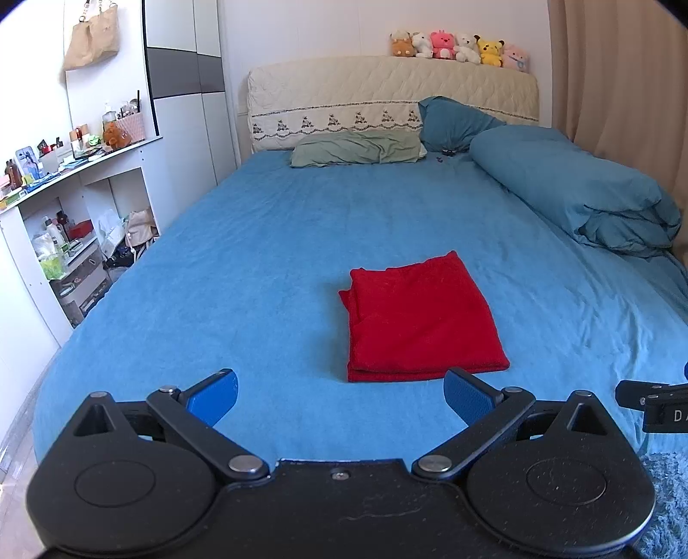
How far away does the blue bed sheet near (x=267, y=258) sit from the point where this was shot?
The blue bed sheet near (x=267, y=258) lies at roughly 71.9 centimetres from the camera.
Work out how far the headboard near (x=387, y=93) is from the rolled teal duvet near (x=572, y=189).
In the real scene, the headboard near (x=387, y=93) and the rolled teal duvet near (x=572, y=189) are separated by 129.0 centimetres, point to point.
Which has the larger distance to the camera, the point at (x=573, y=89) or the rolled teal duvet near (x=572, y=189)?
Of the two, the point at (x=573, y=89) and the rolled teal duvet near (x=572, y=189), the farther is the point at (x=573, y=89).
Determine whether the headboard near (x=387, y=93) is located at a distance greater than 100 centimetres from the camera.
yep
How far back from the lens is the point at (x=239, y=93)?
The z-distance from the camera to the point at (x=239, y=93) is 163.8 centimetres.
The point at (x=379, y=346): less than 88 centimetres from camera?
yep
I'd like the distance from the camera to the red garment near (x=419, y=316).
The red garment near (x=419, y=316) has a depth from the camera of 49.9 centimetres.
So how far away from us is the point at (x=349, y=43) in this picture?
From the viewpoint of this photo, the point at (x=349, y=43) is 145.5 centimetres away.
